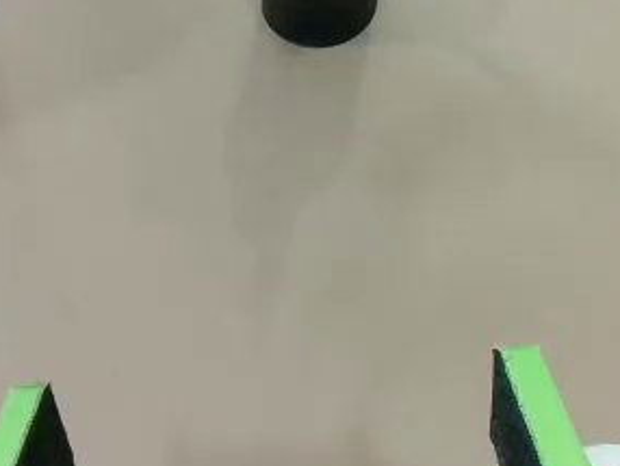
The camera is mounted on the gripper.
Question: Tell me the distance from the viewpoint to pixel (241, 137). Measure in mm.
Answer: 515 mm

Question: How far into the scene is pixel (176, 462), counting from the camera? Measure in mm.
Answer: 455 mm

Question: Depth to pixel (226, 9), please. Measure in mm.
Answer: 545 mm

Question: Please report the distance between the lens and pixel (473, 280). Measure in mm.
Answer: 478 mm

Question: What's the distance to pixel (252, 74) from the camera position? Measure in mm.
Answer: 528 mm

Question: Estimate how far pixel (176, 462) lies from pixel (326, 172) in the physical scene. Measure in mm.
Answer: 204 mm

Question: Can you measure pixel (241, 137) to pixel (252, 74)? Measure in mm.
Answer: 47 mm

